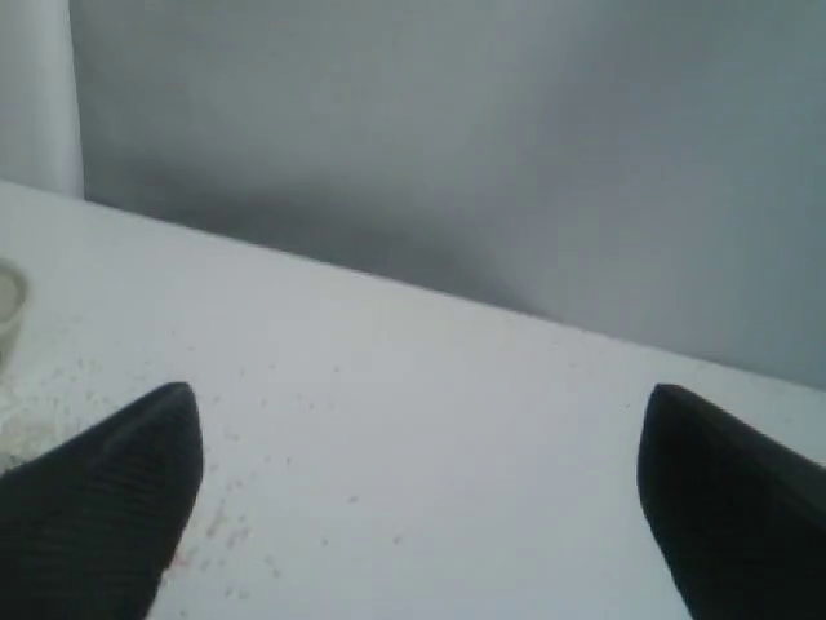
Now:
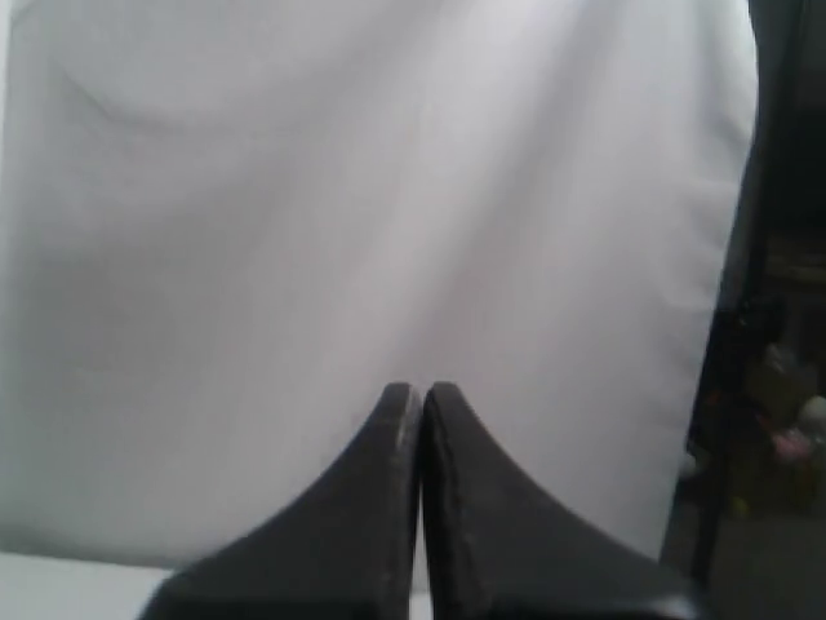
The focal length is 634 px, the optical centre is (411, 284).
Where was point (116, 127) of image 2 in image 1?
out of view
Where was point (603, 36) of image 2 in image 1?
out of view
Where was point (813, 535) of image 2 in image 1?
out of view
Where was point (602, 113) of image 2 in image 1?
out of view
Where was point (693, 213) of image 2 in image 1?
out of view
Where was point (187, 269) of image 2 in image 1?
out of view
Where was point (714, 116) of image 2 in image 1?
out of view
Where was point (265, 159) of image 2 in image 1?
out of view
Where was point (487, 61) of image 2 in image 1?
out of view
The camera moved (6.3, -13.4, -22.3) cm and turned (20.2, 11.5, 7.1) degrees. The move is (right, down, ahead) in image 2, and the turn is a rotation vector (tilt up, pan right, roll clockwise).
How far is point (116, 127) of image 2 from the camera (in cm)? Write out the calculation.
Same point in image 1: out of view, so can't triangulate
Estimated depth ≈ 60.5 cm
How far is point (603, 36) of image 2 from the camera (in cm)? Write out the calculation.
Same point in image 1: out of view, so can't triangulate
Estimated depth ≈ 58.3 cm
